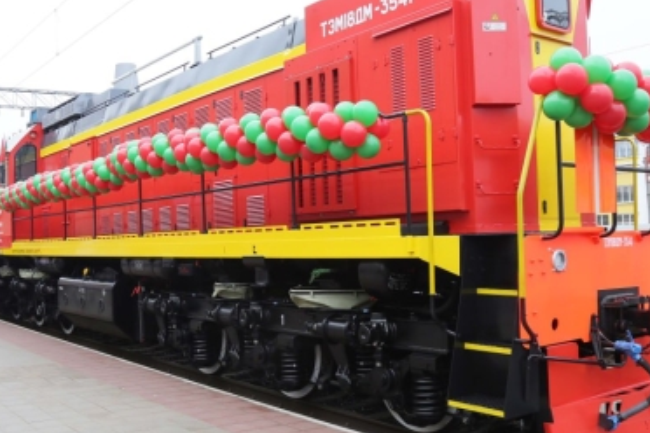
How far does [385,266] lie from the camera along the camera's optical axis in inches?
219

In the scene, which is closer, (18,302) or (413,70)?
(413,70)

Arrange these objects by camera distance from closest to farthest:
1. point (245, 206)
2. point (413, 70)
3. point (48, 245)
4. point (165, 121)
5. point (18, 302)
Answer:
point (413, 70) → point (245, 206) → point (165, 121) → point (48, 245) → point (18, 302)

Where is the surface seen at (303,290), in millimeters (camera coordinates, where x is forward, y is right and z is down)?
(6378, -201, 670)

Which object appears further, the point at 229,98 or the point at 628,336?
the point at 229,98

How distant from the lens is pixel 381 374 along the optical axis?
5709 millimetres

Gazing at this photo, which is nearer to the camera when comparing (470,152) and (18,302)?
(470,152)

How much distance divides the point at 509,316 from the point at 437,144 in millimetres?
1636

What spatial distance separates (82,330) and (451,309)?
9251 millimetres

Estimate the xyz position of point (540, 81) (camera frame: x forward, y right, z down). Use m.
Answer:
(4.69, 1.36, -0.86)

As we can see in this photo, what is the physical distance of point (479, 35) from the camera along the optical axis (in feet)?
18.3

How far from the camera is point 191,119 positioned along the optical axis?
351 inches

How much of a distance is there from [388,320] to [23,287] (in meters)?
10.3

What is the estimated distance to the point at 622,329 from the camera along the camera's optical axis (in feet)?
17.5

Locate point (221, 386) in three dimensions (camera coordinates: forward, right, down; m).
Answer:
(7.92, -1.18, 1.94)

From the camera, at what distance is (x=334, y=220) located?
664 cm

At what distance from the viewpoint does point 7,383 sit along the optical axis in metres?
7.82

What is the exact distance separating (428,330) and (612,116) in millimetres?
1993

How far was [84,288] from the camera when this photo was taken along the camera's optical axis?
10.2 m

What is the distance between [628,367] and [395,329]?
172 centimetres

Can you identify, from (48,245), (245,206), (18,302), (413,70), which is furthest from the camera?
(18,302)

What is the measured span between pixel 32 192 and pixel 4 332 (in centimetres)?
310

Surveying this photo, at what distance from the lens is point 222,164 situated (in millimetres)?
6889
